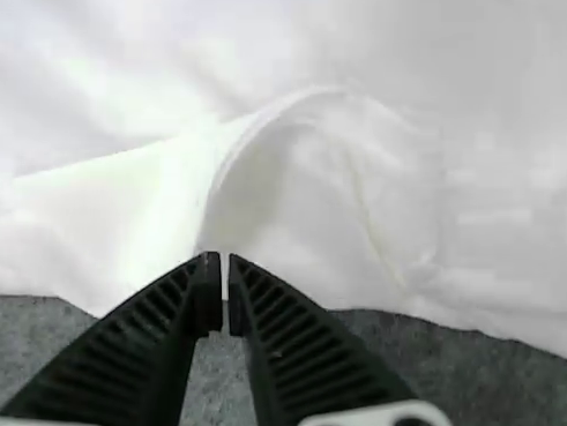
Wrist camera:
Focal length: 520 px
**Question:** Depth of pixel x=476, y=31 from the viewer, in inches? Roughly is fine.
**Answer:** approximately 7 in

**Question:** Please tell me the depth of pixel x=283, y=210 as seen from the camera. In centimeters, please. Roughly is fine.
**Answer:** approximately 16 cm

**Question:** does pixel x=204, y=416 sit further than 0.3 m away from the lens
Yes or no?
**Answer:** no

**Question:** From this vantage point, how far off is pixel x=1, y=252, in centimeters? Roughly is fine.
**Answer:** approximately 15 cm

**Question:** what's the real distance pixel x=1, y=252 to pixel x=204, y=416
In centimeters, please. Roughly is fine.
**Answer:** approximately 8 cm

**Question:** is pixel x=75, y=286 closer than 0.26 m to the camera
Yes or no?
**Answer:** yes

